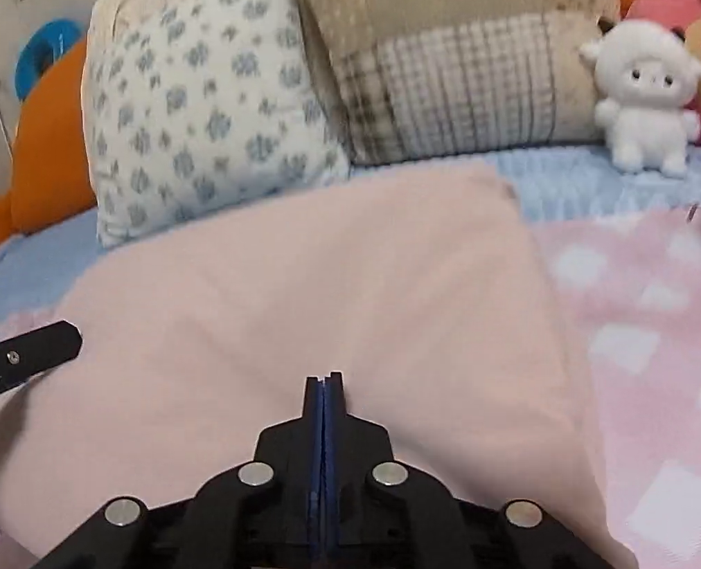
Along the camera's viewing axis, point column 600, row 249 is 283 millimetres out.
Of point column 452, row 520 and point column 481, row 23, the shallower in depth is point column 452, row 520.
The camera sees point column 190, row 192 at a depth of 528 millimetres.
